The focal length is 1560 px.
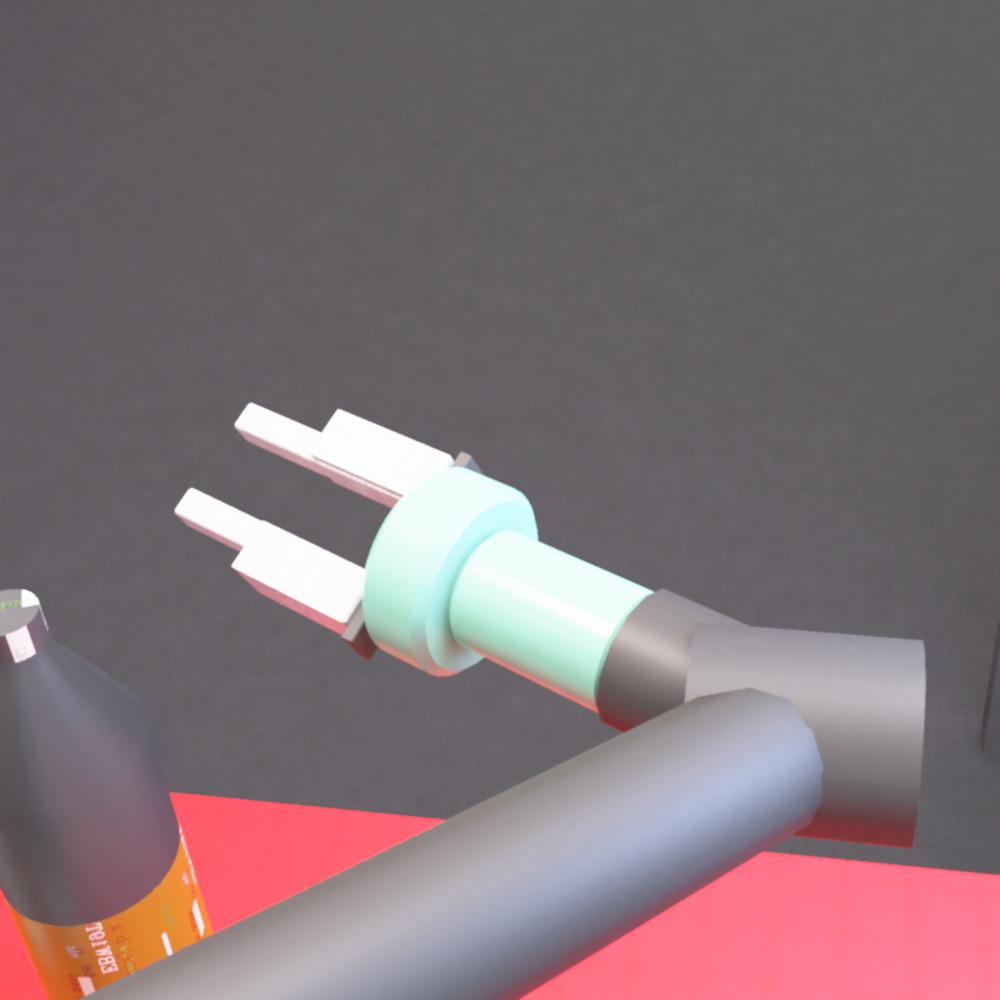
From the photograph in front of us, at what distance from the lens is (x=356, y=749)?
7.142ft

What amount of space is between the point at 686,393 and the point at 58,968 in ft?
7.104

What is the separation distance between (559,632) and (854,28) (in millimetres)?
3802

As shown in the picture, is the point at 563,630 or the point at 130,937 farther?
the point at 130,937

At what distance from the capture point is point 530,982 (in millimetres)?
449

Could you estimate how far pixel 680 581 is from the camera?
240.3 cm

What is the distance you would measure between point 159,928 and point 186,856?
37 mm

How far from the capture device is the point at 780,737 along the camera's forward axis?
0.518m

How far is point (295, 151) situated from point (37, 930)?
3176 millimetres

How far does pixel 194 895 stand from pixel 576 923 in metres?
0.377

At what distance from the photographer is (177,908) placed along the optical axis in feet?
2.490

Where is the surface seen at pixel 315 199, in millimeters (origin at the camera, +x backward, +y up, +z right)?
(-3517, 676, -415)

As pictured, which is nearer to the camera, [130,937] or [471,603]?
[471,603]

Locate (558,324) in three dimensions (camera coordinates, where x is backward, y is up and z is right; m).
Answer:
(-3.019, 0.339, 0.113)

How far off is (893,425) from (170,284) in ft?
4.970

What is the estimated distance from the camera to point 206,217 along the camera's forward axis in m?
3.488

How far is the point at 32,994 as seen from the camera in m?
0.881

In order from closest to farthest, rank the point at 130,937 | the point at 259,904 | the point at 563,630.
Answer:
the point at 563,630 → the point at 130,937 → the point at 259,904

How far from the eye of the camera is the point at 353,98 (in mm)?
3944

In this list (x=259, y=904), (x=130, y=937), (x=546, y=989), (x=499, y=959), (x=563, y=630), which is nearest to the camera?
(x=499, y=959)

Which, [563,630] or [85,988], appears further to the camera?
[85,988]

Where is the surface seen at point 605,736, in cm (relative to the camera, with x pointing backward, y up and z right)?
(-216.1, -32.7, 14.6)

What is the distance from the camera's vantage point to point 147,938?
0.747 metres
